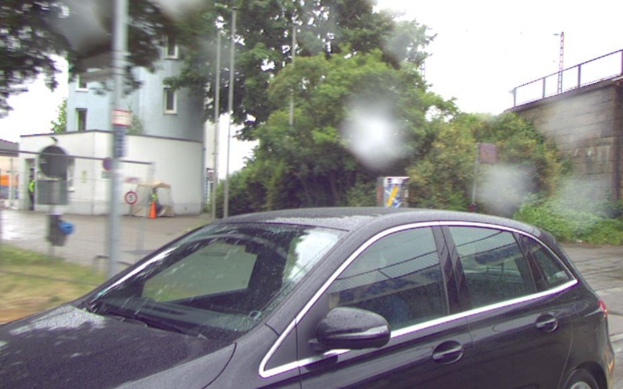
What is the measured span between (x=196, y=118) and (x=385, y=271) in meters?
33.6

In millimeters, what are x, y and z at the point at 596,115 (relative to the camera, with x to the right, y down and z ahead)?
(11767, -3143, 28814)

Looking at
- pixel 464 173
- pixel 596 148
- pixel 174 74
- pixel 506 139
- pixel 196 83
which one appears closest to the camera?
pixel 464 173

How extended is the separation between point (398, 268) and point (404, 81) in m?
18.1

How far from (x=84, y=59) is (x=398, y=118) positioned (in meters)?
11.1

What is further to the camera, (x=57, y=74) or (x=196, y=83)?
(x=196, y=83)

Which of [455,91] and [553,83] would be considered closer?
[455,91]

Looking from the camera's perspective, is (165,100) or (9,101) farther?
(165,100)

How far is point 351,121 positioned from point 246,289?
1673cm

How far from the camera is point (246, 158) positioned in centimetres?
2892

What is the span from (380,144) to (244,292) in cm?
1614

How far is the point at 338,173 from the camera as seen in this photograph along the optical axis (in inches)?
834

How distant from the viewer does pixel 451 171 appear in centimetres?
1912

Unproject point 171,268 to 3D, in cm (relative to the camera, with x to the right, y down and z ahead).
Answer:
(-79, 40, 373)

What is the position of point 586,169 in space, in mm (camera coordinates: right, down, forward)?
(11672, -1004, 29612)

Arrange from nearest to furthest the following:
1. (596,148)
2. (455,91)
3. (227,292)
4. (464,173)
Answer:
(227,292) → (464,173) → (455,91) → (596,148)

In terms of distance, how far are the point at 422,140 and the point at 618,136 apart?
1172 cm

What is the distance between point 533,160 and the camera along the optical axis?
20528 millimetres

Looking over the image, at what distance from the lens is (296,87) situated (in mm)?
19949

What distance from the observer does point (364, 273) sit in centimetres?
343

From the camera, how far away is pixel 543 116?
3334cm

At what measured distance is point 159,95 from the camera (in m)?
35.3

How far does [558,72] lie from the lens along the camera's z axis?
32405mm
